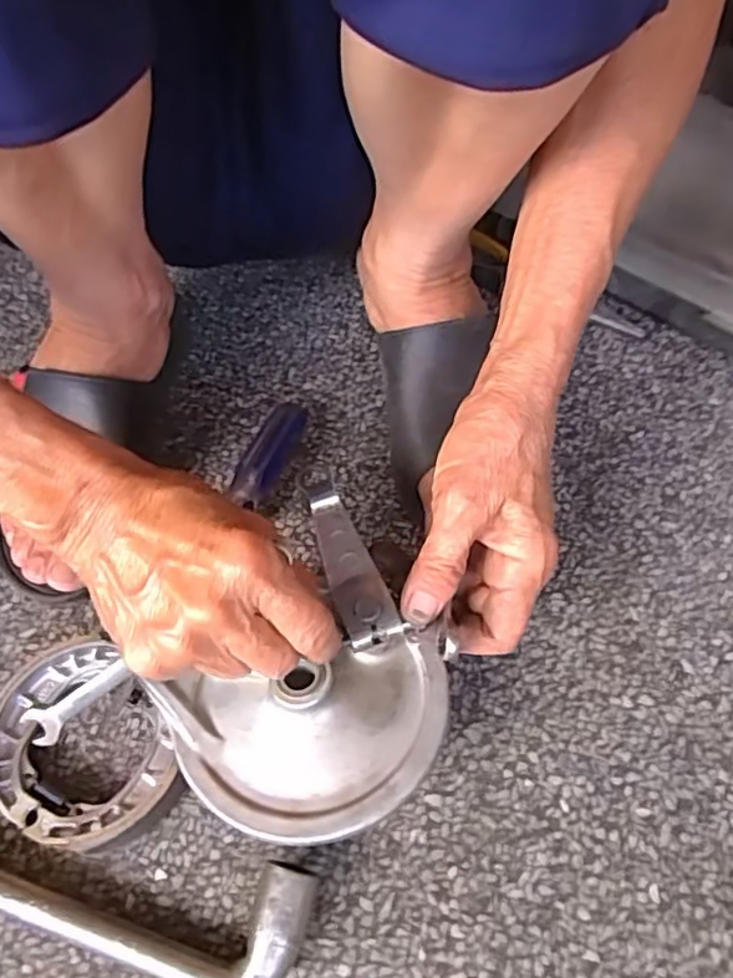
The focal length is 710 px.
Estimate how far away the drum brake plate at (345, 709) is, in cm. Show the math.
Edge pixels: (391, 595), (202, 805)
True span ≈ 13.3 cm
Span in pixels = sqrt((391 - 202)^2 + (805 - 595)^2) = 283 px
Depth = focal length * true span / span in pixels = 710 * 13.3 / 283 = 33.4 cm
